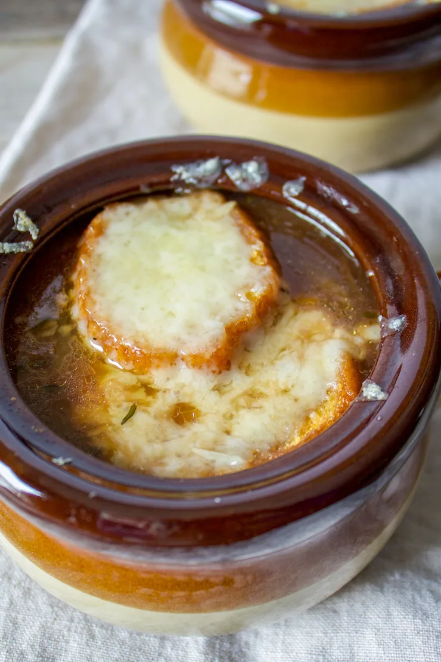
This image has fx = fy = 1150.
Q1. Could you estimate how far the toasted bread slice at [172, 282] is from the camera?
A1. roughly 31.3 cm

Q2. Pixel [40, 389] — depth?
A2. roughly 29.5 cm

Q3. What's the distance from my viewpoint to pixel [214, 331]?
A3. roughly 30.0 cm

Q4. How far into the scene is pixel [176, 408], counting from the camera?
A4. roughly 29.3 cm

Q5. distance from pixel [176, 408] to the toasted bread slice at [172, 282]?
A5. roughly 3.8 cm

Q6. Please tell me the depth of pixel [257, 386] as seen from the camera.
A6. roughly 29.9 cm

